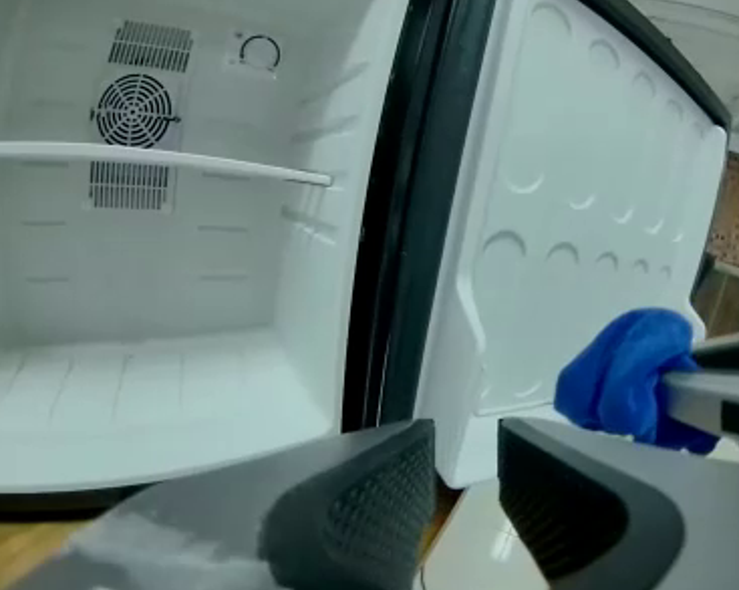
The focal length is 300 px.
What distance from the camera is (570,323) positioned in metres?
0.240

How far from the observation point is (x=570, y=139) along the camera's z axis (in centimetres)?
17.9

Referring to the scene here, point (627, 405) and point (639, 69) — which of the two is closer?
point (627, 405)

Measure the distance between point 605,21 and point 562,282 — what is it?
0.234m

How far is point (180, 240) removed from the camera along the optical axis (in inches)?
13.87

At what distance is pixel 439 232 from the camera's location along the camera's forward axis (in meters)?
0.181

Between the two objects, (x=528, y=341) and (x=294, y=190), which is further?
(x=294, y=190)

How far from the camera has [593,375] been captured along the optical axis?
0.473 feet

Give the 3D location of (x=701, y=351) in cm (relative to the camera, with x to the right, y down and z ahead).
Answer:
(20.2, 4.3, 11.8)

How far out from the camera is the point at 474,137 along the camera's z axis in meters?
0.159

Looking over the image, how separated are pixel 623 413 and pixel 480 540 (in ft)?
0.675

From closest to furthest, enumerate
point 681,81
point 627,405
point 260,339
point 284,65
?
point 627,405 < point 681,81 < point 284,65 < point 260,339

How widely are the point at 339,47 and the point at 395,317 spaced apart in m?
0.236

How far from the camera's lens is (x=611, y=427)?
12.4cm

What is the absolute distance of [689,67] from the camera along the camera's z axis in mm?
144

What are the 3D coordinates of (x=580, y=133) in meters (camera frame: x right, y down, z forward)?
(0.158, -0.127, 0.178)

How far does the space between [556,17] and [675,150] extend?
20.0cm

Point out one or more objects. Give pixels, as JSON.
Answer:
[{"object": "fridge", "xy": [45, 367]}]
